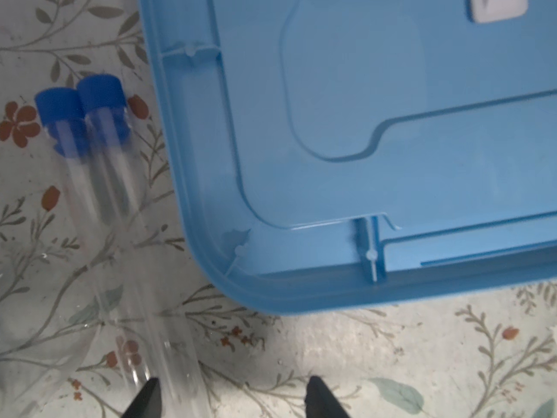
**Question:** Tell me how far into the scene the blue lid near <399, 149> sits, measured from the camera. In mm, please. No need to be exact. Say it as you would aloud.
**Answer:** One hundred eighteen millimetres

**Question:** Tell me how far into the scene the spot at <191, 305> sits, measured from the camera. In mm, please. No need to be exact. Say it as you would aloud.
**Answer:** One hundred thirteen millimetres

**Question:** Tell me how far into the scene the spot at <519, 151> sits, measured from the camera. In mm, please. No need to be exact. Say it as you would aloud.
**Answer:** One hundred twenty-five millimetres

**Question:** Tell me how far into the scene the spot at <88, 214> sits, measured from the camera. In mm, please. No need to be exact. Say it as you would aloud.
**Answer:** One hundred six millimetres

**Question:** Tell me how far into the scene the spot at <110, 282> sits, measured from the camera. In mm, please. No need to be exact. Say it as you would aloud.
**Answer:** One hundred eight millimetres

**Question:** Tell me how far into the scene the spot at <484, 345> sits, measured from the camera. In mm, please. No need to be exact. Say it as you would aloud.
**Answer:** One hundred thirty-three millimetres

